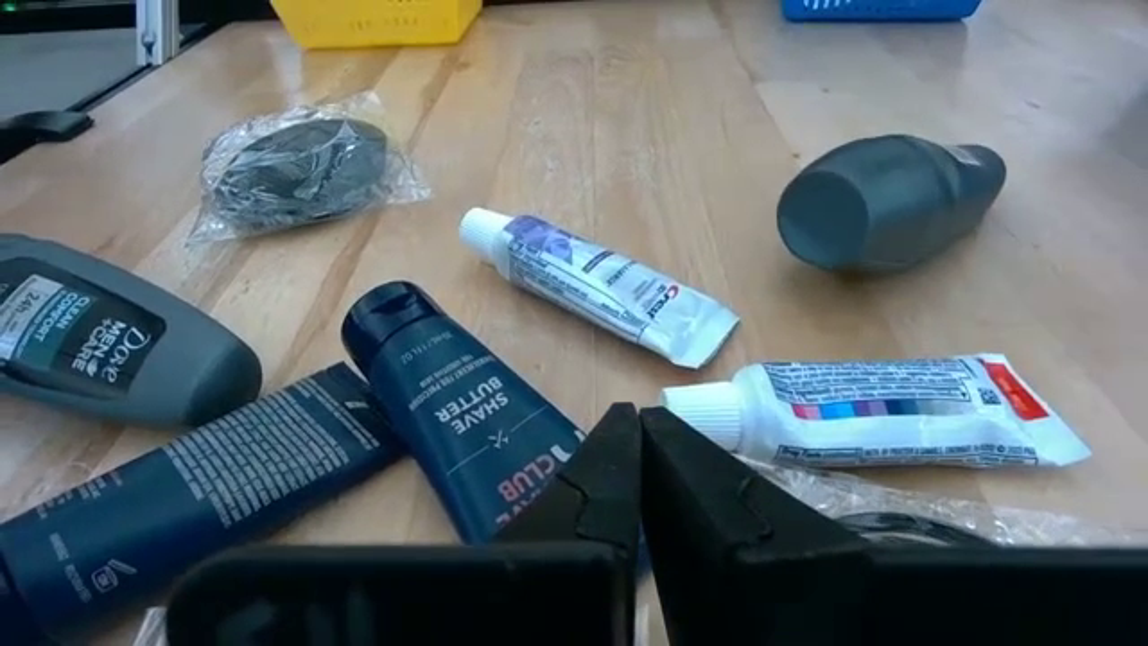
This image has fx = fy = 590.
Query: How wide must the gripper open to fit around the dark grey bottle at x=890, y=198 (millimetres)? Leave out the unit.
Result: 44
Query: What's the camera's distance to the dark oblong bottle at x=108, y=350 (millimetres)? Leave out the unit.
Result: 161
